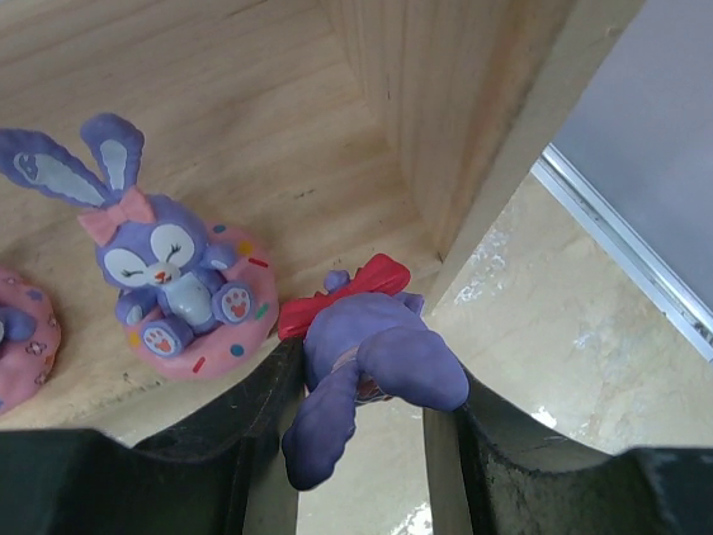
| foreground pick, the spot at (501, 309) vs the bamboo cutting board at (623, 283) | not in view |
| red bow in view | yep |
